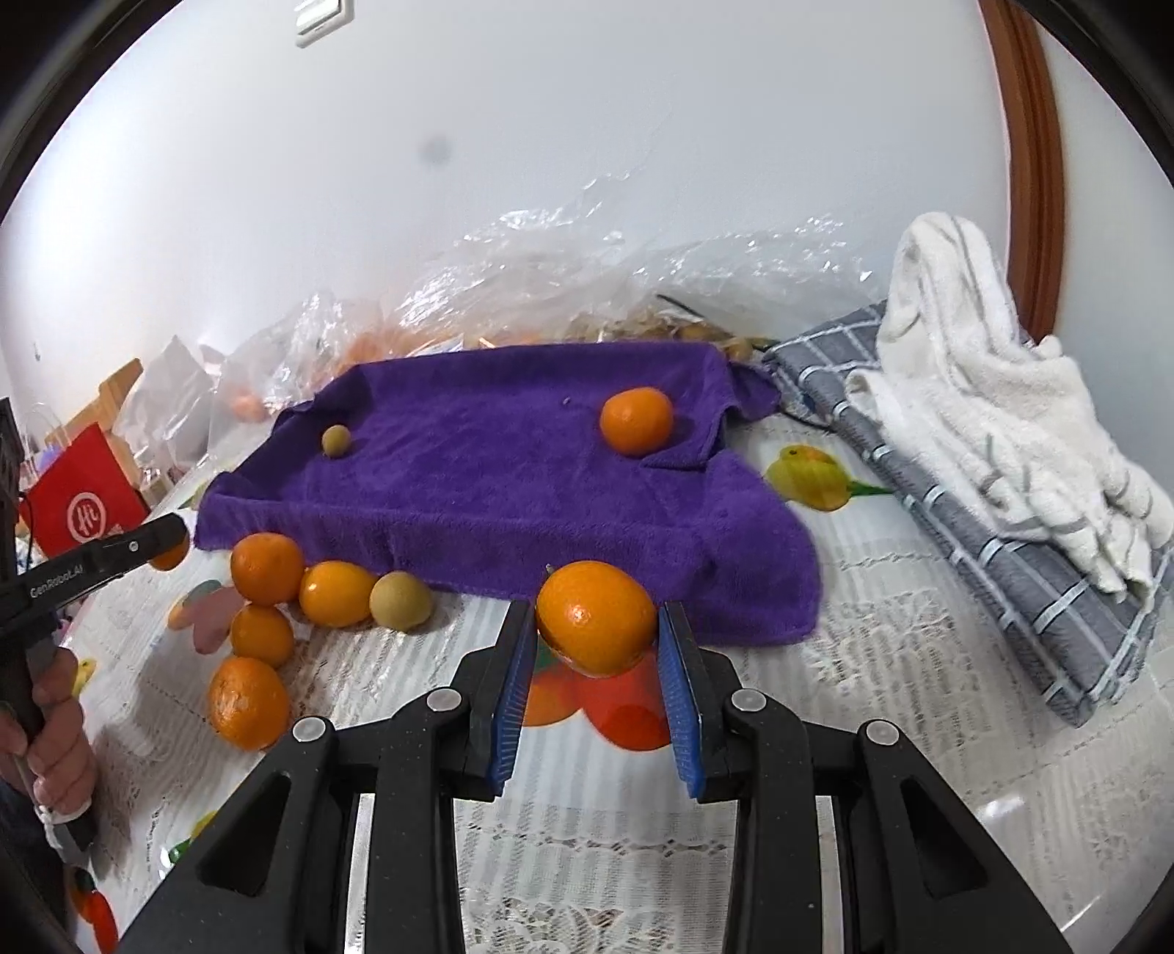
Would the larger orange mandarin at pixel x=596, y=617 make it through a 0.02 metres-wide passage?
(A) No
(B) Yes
(A) No
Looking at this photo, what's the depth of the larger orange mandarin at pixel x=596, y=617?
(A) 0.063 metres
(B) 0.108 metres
(B) 0.108 metres
